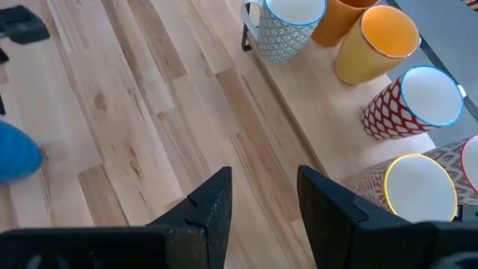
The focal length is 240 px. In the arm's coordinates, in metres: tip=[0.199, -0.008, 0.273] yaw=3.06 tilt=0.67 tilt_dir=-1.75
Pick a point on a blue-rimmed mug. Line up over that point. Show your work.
Blue-rimmed mug: pixel (289, 19)
Going straight down, the gripper lands at: (236, 201)
Gap right in the picture ≈ 0.062 m
Gap up in the picture ≈ 0.231 m
Picture right, in the arm's axes = (cos(yaw), sin(yaw)) = (cos(3.06), sin(3.06)) = (-0.997, 0.082)
Picture up, in the arm's axes = (-sin(yaw), cos(yaw)) = (-0.082, -0.997)
Move = gap right × picture right + gap up × picture up = 0.062 × (-0.997, 0.082) + 0.231 × (-0.082, -0.997) = (-0.081, -0.225) m
Target = tip + move = (0.199, -0.008) + (-0.081, -0.225) = (0.118, -0.233) m
Distance to move = √((-0.081)² + (-0.225)²) = 0.239 m
Lined up before the move (within 0.02 m)? 0.239 ≥ 0.02, so no
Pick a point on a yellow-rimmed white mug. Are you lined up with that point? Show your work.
Yellow-rimmed white mug: pixel (405, 184)
Going straight down, the gripper lands at: (236, 201)
Gap right in the picture ≈ 0.177 m
Gap up in the picture ≈ 0.012 m
Picture right, in the arm's axes = (cos(yaw), sin(yaw)) = (cos(3.06), sin(3.06)) = (-0.997, 0.082)
Picture up, in the arm's axes = (-sin(yaw), cos(yaw)) = (-0.082, -0.997)
Move = gap right × picture right + gap up × picture up = 0.177 × (-0.997, 0.082) + 0.012 × (-0.082, -0.997) = (-0.177, 0.003) m
Target = tip + move = (0.199, -0.008) + (-0.177, 0.003) = (0.022, -0.005) m
Distance to move = √((-0.177)² + 0.003²) = 0.177 m
Lined up (within 0.02 m)? 0.177 ≥ 0.02, so no
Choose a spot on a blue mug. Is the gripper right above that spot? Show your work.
Blue mug: pixel (20, 152)
Going straight down, the gripper lands at: (236, 201)
Gap right in the picture ≈ -0.286 m
Gap up in the picture ≈ 0.057 m
Picture right, in the arm's axes = (cos(yaw), sin(yaw)) = (cos(3.06), sin(3.06)) = (-0.997, 0.082)
Picture up, in the arm's axes = (-sin(yaw), cos(yaw)) = (-0.082, -0.997)
Move = gap right × picture right + gap up × picture up = -0.286 × (-0.997, 0.082) + 0.057 × (-0.082, -0.997) = (0.280, -0.080) m
Target = tip + move = (0.199, -0.008) + (0.280, -0.080) = (0.479, -0.088) m
Distance to move = √(0.280² + (-0.080)²) = 0.291 m
Lined up (within 0.02 m)? 0.291 ≥ 0.02, so no
